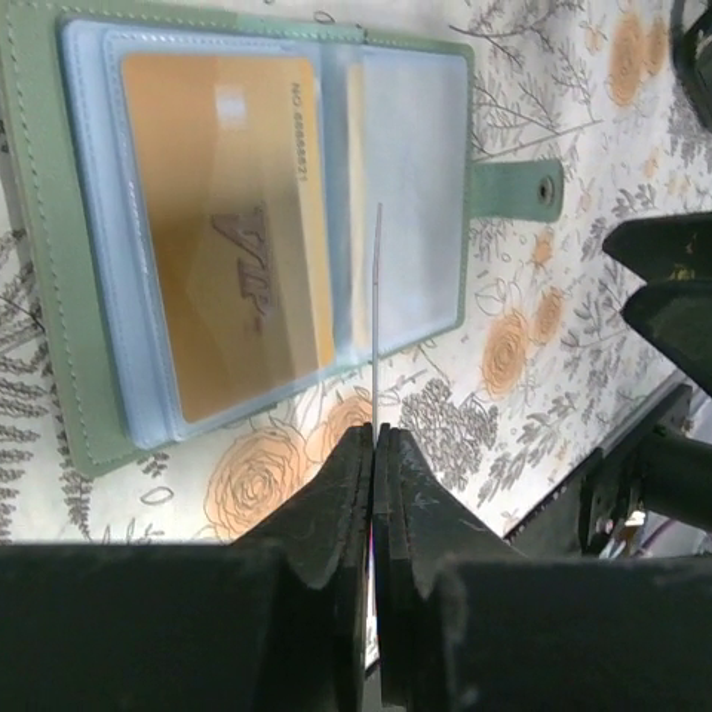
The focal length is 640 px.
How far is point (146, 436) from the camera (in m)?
0.15
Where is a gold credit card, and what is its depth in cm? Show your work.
Position in the image: (224, 111)
Endpoints: (215, 57), (269, 391)
Size in the image = sqrt((269 - 215)**2 + (391 - 57)**2) = 338 px
Physical size ~ 8.5 cm
Depth = focal length * physical size / size in the image = 640 * 8.5 / 338 = 16.1 cm
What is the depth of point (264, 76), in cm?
15.6
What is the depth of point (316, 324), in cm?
18.9
